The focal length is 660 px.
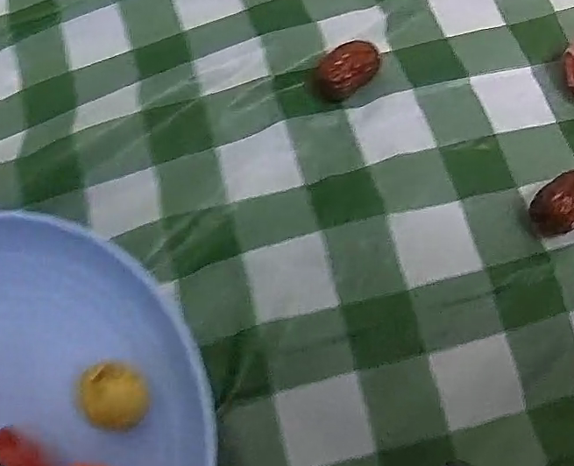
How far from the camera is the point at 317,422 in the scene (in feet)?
0.768

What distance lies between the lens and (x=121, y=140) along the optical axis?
0.291m

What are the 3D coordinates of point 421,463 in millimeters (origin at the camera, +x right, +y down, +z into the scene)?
(51, 83, 224)

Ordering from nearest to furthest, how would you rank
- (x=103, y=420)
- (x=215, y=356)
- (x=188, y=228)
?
(x=103, y=420)
(x=215, y=356)
(x=188, y=228)

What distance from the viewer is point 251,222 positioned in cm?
26.9

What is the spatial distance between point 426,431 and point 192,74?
0.192m

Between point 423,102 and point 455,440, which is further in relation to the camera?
point 423,102

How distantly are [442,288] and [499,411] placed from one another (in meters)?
0.053

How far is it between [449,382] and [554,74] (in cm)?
15.9

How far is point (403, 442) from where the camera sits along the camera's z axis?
228 millimetres

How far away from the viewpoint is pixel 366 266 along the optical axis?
258 mm

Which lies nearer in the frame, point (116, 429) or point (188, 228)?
point (116, 429)

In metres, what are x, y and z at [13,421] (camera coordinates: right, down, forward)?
(-0.109, 0.074, 0.237)

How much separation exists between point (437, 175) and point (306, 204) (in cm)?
5.8

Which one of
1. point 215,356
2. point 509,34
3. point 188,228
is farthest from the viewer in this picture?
point 509,34

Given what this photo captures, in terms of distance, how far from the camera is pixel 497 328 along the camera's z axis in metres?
0.243

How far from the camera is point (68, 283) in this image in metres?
0.253

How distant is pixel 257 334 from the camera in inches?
9.79

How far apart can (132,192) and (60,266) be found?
0.048 meters

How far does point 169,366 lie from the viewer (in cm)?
23.2

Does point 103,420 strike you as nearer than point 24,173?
Yes

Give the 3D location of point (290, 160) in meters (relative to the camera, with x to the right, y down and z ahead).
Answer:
(0.002, -0.031, 0.280)

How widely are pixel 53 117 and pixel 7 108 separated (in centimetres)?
3.0
